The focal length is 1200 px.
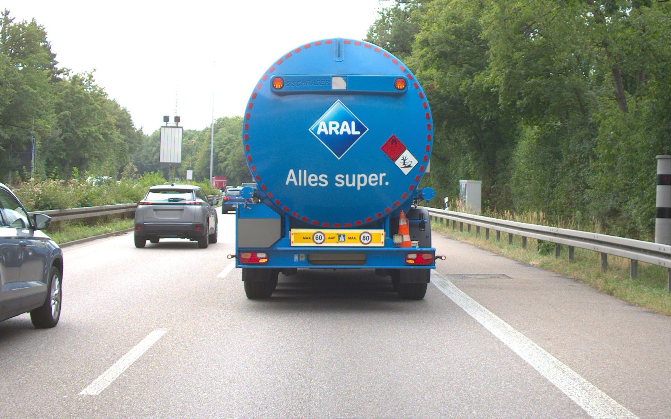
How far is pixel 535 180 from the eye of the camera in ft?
154

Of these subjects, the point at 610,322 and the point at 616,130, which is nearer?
the point at 610,322

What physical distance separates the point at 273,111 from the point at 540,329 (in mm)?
3978

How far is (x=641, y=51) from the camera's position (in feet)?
90.6

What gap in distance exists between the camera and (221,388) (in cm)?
927

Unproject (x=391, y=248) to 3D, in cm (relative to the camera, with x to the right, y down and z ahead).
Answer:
(67, 50, 1379)

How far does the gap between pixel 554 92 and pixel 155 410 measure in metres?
29.6

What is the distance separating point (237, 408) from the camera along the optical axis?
27.5 feet

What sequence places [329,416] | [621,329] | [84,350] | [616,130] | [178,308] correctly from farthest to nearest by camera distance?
[616,130], [178,308], [621,329], [84,350], [329,416]

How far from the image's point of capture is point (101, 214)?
36701 mm

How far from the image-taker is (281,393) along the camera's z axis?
902cm

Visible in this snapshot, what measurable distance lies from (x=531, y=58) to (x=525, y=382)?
29087mm

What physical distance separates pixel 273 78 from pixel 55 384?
5756 millimetres

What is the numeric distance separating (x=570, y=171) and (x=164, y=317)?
27.6 meters

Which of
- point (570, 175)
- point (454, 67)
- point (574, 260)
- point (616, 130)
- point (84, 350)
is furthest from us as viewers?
point (454, 67)

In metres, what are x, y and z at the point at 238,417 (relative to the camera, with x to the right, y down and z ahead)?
(-0.64, 1.42, 8.06)

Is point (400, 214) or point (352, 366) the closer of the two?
point (352, 366)

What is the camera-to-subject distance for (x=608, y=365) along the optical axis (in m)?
10.6

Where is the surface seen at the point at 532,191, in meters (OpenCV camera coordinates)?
(7.73, -0.53, 46.63)

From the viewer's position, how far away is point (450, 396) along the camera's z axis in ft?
29.5

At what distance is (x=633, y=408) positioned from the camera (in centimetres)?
849

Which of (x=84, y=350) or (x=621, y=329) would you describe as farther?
(x=621, y=329)

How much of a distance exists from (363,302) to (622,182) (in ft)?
56.6
